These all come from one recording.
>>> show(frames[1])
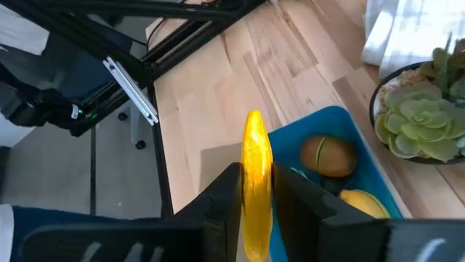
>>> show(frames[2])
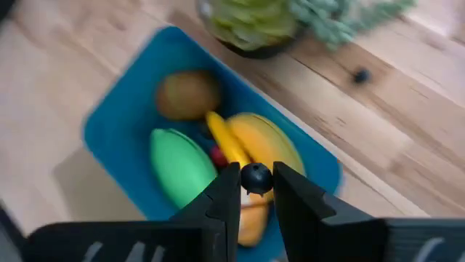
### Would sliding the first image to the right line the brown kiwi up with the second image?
no

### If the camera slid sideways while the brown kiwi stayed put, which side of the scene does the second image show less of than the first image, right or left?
left

